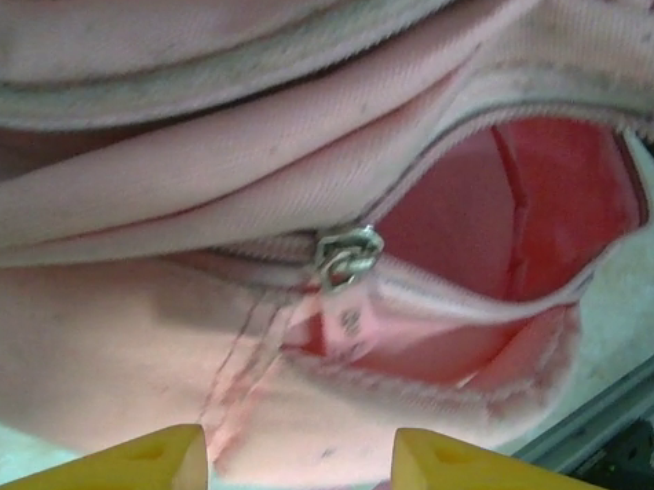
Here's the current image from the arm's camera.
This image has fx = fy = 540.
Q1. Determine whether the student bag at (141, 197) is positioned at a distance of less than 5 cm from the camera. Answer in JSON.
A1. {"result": false}

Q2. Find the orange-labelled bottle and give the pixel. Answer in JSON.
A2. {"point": null}

